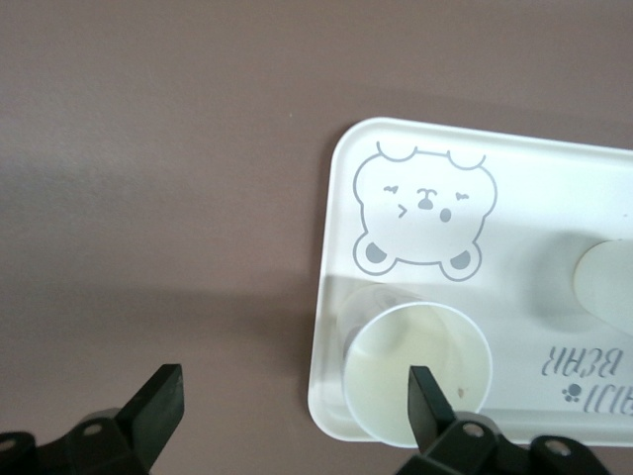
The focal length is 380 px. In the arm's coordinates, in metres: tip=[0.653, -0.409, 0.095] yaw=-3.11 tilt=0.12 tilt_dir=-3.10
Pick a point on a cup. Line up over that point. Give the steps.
Cup: at (392, 331)
Spot straight below the gripper: (287, 320)
Gap right in the image ≈ 0.072 m
Gap up in the image ≈ -0.010 m
Image right, in the arm's axes = (cos(yaw), sin(yaw)) = (cos(-3.11), sin(-3.11)) = (-1.000, -0.032)
Image up, in the arm's axes = (-sin(yaw), cos(yaw)) = (0.032, -1.000)
Move = gap right × image right + gap up × image up = 0.072 × (-1.000, -0.032) + (-0.010) × (0.032, -1.000) = (-0.072, 0.008) m
New position = tip + move = (0.653, -0.409) + (-0.072, 0.008) = (0.581, -0.401) m
Distance to move = √((-0.072)² + 0.008²) = 0.072 m
Lined up before the move (within 0.02 m)? 0.072 ≥ 0.02, so no
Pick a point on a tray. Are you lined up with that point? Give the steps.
Tray: at (515, 207)
Spot straight below the gripper: (287, 320)
Gap right in the image ≈ 0.163 m
Gap up in the image ≈ 0.074 m
Image right, in the arm's axes = (cos(yaw), sin(yaw)) = (cos(-3.11), sin(-3.11)) = (-1.000, -0.032)
Image up, in the arm's axes = (-sin(yaw), cos(yaw)) = (0.032, -1.000)
Move = gap right × image right + gap up × image up = 0.163 × (-1.000, -0.032) + 0.074 × (0.032, -1.000) = (-0.161, -0.079) m
New position = tip + move = (0.653, -0.409) + (-0.161, -0.079) = (0.492, -0.488) m
Distance to move = √((-0.161)² + (-0.079)²) = 0.179 m
Lined up (within 0.02 m)? 0.179 ≥ 0.02, so no
